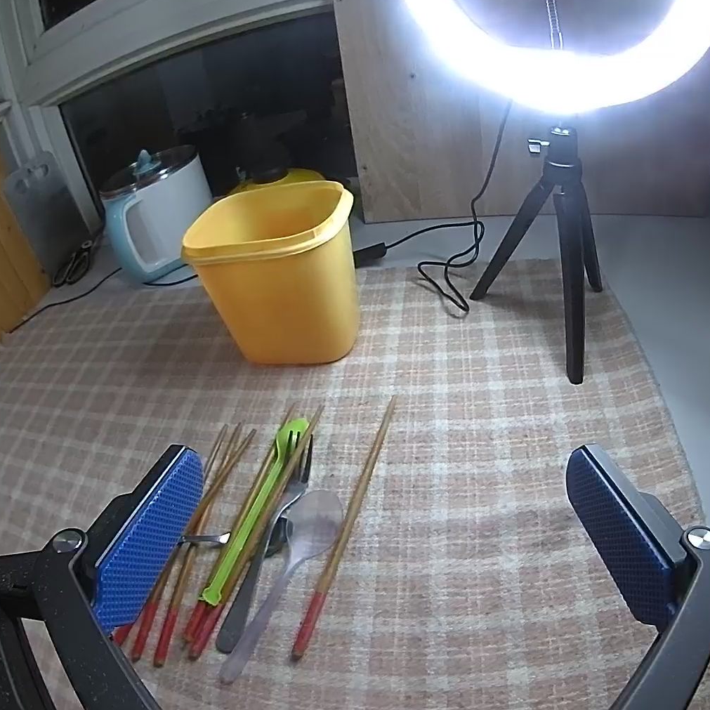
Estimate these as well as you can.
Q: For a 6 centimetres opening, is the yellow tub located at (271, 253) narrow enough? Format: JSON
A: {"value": false}
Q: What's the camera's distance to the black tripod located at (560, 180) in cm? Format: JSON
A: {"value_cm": 30.5}
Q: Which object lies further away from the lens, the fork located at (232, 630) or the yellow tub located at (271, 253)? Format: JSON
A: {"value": "yellow tub"}
